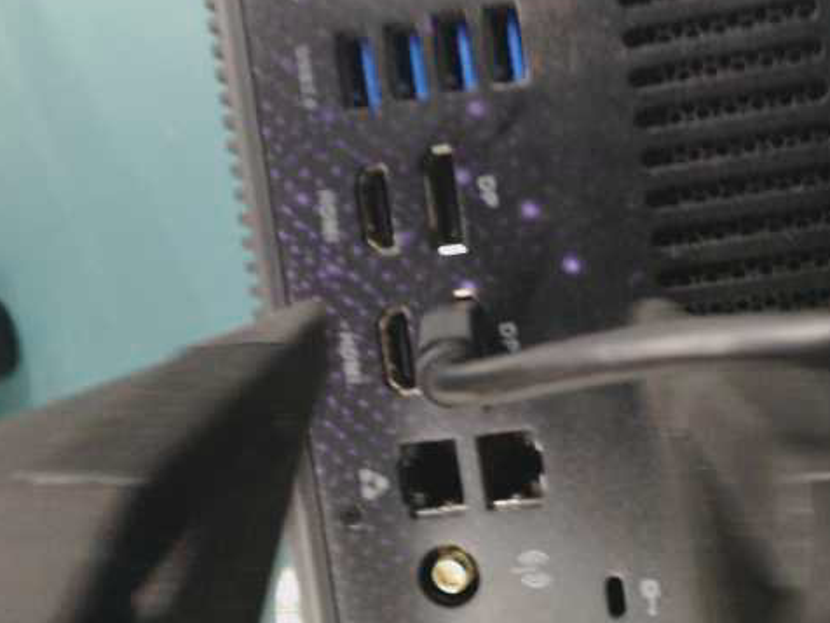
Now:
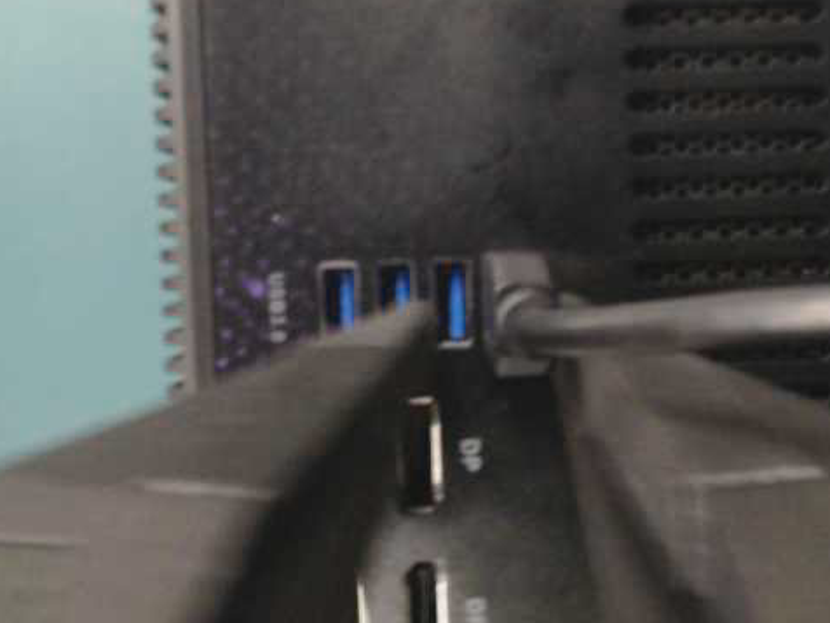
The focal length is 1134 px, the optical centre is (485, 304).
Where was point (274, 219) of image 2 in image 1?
[296, 0]
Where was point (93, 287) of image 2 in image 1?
hidden
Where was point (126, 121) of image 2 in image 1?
hidden
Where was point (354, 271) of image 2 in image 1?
[368, 36]
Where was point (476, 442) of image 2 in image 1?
[492, 179]
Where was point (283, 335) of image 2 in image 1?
[314, 103]
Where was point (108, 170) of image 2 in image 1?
hidden
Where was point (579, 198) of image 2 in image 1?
out of view
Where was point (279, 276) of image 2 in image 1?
[306, 50]
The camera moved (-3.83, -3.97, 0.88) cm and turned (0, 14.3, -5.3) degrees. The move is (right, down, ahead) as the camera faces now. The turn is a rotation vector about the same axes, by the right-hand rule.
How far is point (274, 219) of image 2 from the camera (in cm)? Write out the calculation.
Same point in image 1: (296, 0)
Lens distortion: small
Corrected for the turn = (296, 0) rotated by (0, -14.3, 5.3) degrees = (19, -54)
Disparity in y = -54 - 219 = -273 px
Pixels from centre = -54 - 304 = -358 px
Depth = (focal length × move down - pixels from centre × move ahead) / disparity = (1134 × (-3.97) - (-358) × 0.88) / (-273) = (-4501.98 - (-315.04)) / (-273) = -4186.94 / (-273) = 15.3 cm
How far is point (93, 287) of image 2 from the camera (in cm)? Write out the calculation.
Same point in image 1: hidden, so can't triangulate
Estimated depth ≈ 30.2 cm
